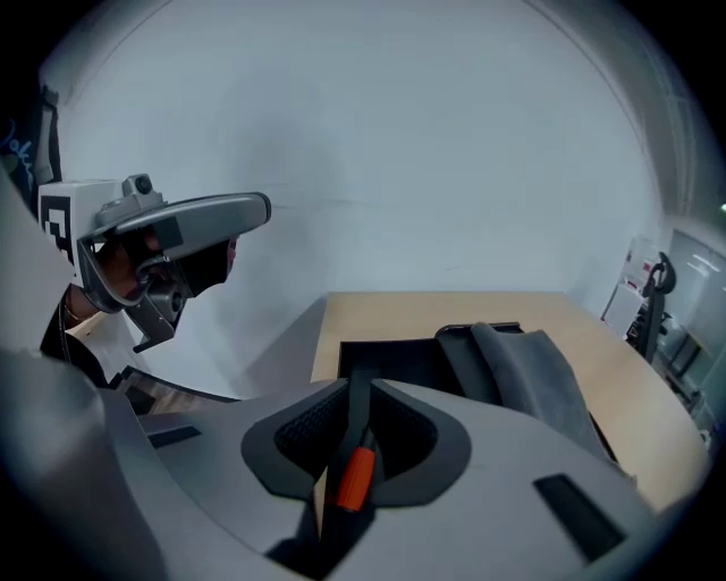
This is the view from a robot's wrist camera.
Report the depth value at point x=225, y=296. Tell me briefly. About 47.0 centimeters.
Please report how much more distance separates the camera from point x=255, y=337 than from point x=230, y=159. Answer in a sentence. Point x=255, y=337 is farther by 25.5 centimeters.
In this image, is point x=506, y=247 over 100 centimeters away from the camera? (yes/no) no
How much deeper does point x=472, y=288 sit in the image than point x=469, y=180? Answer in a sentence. Depth difference is 14.2 centimeters.
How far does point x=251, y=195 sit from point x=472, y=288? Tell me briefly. Somewhere around 58.0 centimeters.
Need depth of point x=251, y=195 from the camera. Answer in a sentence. It's about 9.6 centimeters away.
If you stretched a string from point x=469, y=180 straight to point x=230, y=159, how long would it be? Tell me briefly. About 59.5 centimeters, straight-line.
